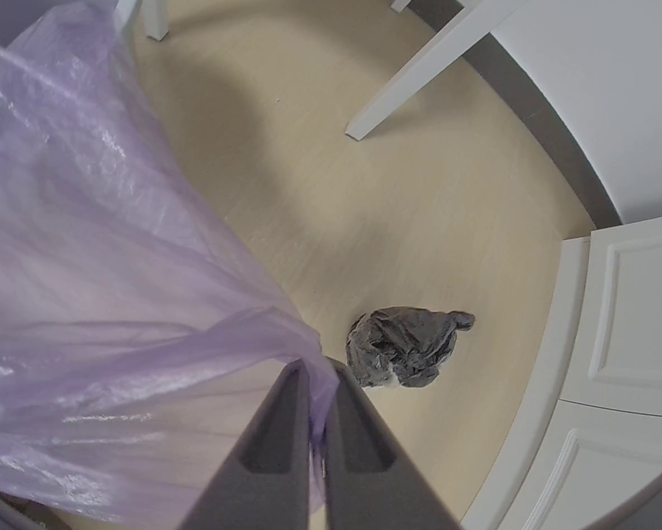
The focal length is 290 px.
**Not the pixel distance, the real one: how far is the spot at pixel (x=343, y=170) from the spot at pixel (x=440, y=166)? Answer in a sentence.**
I get 19.6 cm.

**Give me the depth of the spot at pixel (x=500, y=440). Answer in a sentence.**
The spot at pixel (x=500, y=440) sits about 52.5 cm away.

**Identify whichever of the spot at pixel (x=266, y=226) and the spot at pixel (x=477, y=261) lies farther from the camera. Answer in a sentence.**
It's the spot at pixel (x=477, y=261).

**Depth-wise, which is further back, the spot at pixel (x=507, y=338) or the spot at pixel (x=343, y=170)? Answer in a sentence.**
That's the spot at pixel (x=507, y=338).

